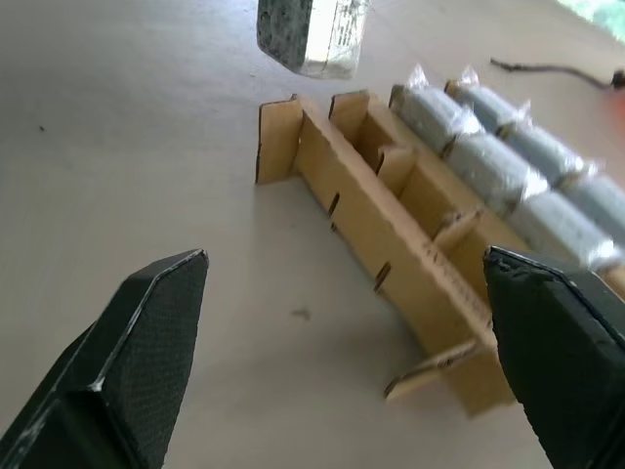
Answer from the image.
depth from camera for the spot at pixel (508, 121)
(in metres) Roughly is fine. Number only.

0.23

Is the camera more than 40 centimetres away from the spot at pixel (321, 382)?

no

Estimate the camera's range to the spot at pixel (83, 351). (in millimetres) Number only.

60

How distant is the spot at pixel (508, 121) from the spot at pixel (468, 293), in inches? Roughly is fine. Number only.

5

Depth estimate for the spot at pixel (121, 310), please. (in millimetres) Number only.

67

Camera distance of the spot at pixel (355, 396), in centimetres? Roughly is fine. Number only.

16

